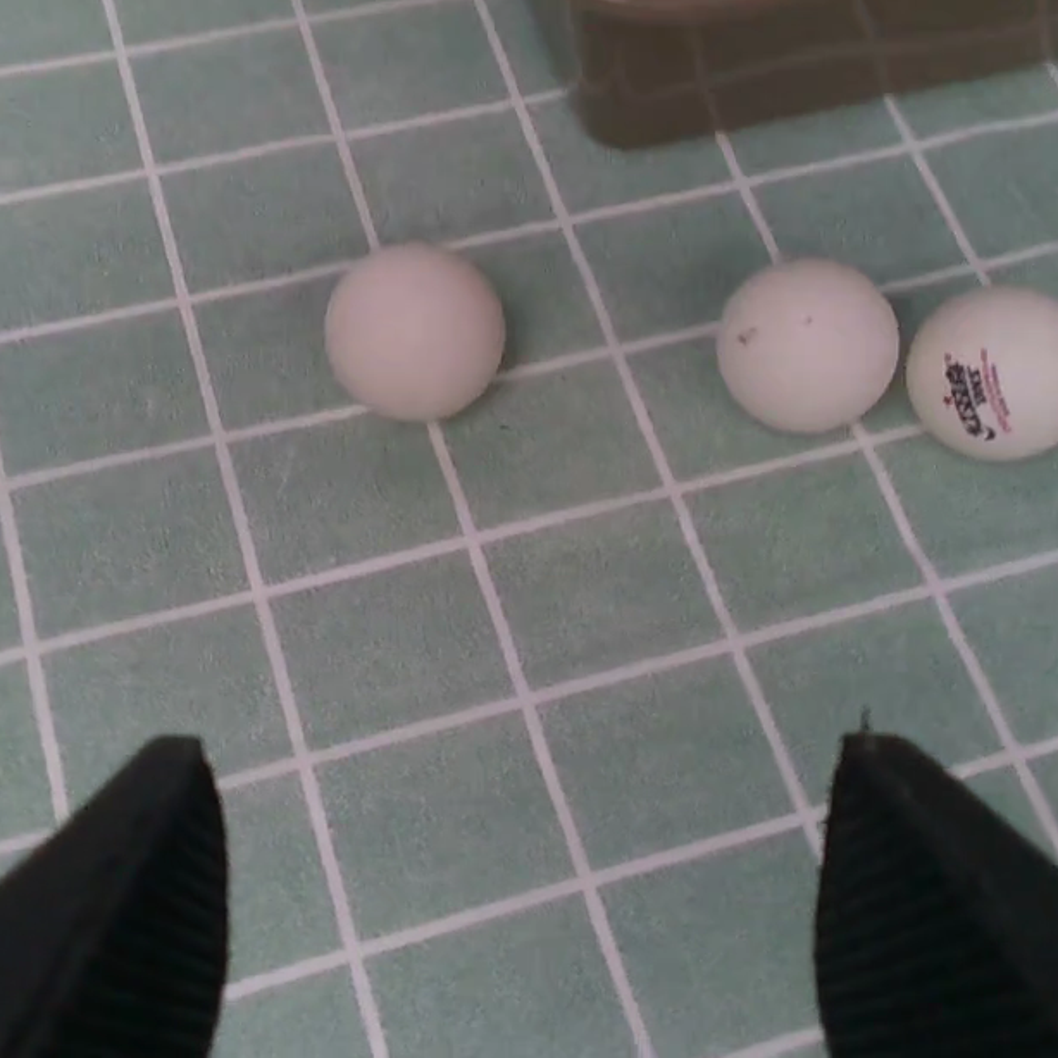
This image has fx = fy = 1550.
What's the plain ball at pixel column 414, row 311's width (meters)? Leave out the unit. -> 0.039
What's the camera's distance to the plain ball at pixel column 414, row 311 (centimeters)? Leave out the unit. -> 33.2
